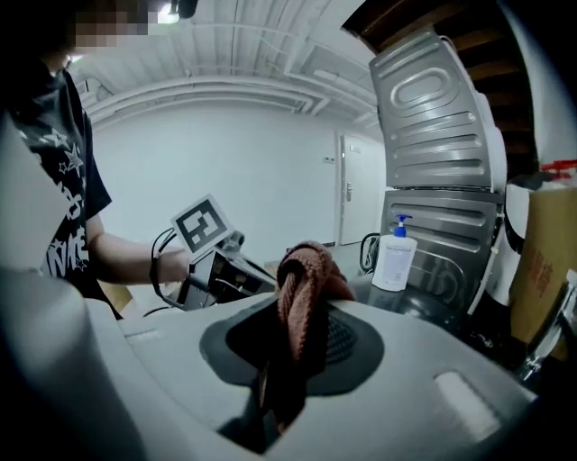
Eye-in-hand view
How far is the spot at pixel (288, 104) beyond the spot at pixel (205, 297) as seen from the camera? A rough figure will do.

around 1.4 metres

Roughly how much farther back than the spot at pixel (216, 263) is the spot at pixel (280, 210)? A rough figure will do.

around 1.8 metres

Camera-to-spot at pixel (364, 233) range? A rough figure will do.

around 2.6 metres

